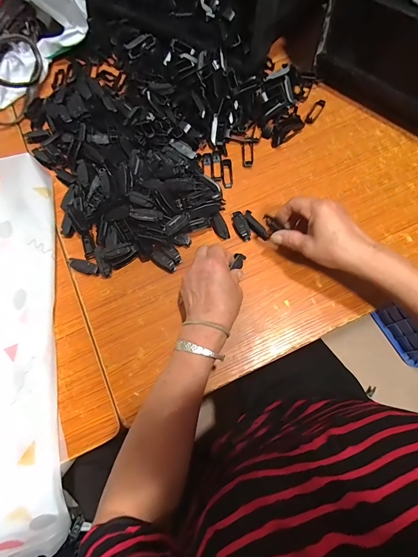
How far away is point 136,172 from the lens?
1.562ft

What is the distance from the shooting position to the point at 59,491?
1.256 feet

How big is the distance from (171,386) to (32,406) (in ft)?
0.70

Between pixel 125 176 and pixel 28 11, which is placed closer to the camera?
pixel 125 176

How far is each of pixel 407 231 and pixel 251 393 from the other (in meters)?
0.39

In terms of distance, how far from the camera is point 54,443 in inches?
15.37

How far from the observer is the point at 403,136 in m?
0.52

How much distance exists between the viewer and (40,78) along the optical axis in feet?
1.92

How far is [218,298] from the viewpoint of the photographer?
357 millimetres

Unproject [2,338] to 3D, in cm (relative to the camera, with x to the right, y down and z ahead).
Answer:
(-29.3, 8.6, 42.6)

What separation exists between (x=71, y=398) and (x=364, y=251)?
422 millimetres

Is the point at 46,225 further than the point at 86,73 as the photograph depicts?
No

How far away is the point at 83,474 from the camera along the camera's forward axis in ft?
1.56

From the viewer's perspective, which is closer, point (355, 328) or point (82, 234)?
point (82, 234)

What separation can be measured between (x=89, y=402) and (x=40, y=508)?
5.28 inches

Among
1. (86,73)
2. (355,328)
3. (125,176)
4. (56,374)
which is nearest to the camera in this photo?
(56,374)

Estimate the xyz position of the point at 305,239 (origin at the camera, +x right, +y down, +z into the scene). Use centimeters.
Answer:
(12.2, -5.0, 38.2)

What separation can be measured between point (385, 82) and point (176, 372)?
568 mm

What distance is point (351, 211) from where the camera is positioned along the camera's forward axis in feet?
1.56

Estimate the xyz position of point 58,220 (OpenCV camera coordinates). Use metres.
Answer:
(-0.248, -0.096, 0.499)

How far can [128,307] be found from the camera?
45.0 centimetres

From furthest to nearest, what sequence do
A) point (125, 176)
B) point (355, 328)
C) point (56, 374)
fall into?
point (355, 328) → point (125, 176) → point (56, 374)

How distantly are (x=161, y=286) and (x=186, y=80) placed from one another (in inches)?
15.08
